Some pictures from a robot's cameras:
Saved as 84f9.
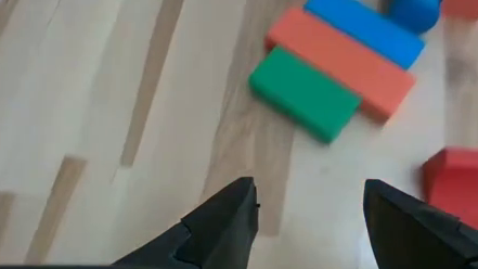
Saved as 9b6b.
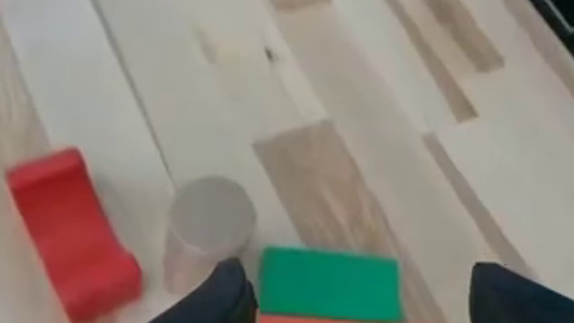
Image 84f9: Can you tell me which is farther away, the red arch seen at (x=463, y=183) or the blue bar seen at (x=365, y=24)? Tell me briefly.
The blue bar is further.
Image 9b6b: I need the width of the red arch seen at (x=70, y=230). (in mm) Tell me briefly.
The red arch seen at (x=70, y=230): about 29 mm.
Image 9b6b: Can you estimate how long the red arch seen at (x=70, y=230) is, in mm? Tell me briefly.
I'd guess 66 mm.
